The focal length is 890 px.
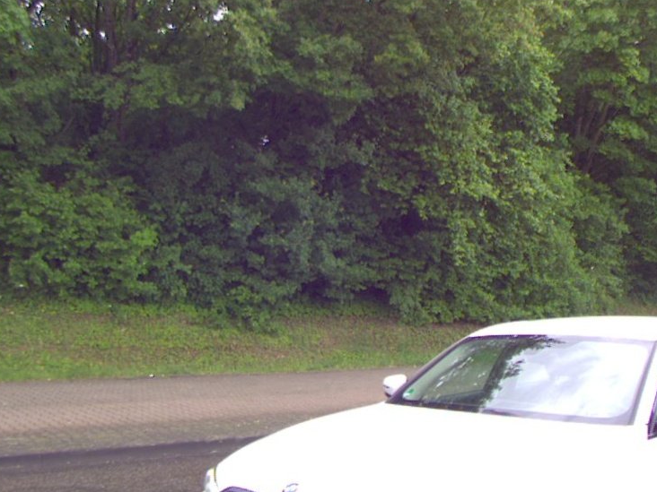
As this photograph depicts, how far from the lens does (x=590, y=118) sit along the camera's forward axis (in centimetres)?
2911

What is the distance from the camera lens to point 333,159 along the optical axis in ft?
64.0

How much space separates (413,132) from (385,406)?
52.7ft

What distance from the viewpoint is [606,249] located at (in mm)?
28843

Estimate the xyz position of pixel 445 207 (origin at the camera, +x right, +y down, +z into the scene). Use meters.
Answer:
(2.58, -0.81, 20.00)

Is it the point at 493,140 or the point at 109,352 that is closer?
the point at 109,352

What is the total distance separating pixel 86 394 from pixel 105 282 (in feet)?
20.1

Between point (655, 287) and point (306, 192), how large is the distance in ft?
61.7

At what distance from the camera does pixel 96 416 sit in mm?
10577

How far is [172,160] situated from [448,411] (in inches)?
594

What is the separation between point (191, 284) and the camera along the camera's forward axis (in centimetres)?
1930

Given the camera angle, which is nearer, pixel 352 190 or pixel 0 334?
pixel 0 334

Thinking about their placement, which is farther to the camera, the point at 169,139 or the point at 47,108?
the point at 169,139

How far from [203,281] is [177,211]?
61.3 inches

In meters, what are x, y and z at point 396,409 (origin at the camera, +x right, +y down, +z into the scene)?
(0.34, 0.79, 4.47)

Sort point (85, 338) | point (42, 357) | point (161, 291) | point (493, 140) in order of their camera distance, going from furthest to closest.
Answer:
point (493, 140)
point (161, 291)
point (85, 338)
point (42, 357)

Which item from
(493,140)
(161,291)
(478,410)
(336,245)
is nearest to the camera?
(478,410)

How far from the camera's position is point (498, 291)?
987 inches

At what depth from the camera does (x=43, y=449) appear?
8630 mm

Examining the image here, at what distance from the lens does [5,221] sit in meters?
16.8

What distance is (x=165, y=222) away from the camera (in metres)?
19.6

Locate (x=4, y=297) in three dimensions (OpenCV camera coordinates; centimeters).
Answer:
(-633, 97, 1704)

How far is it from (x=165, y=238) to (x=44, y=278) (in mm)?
2786
